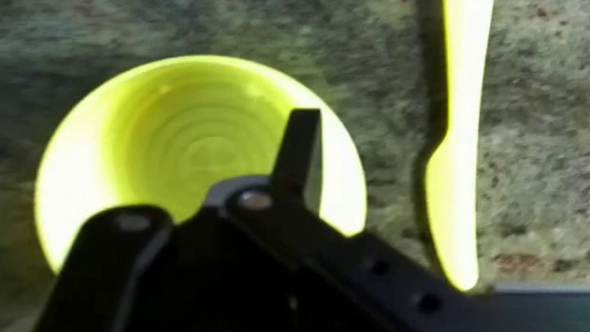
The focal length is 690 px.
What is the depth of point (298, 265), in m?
0.094
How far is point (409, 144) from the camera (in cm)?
32.0
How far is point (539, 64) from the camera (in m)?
0.322
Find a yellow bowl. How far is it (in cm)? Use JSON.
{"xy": [173, 129], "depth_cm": 29.4}
